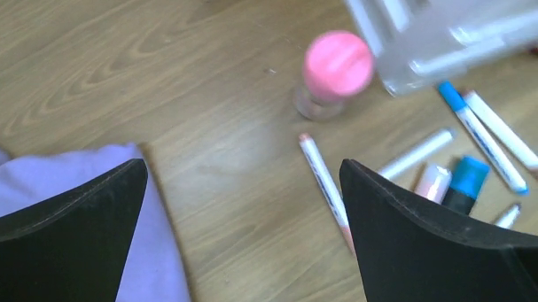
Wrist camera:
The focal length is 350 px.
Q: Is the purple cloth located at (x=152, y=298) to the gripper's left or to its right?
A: left
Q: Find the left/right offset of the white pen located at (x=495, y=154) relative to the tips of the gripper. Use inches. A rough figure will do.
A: right: 9
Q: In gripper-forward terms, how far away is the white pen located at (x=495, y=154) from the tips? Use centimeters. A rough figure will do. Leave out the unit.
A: 10
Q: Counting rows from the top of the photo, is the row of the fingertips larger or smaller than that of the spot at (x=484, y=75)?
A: Larger.
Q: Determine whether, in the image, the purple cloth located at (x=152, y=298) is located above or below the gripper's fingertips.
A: Below.
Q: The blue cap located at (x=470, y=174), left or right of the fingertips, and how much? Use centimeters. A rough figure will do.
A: right: 20
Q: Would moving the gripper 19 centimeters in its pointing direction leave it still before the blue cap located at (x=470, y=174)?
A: No.
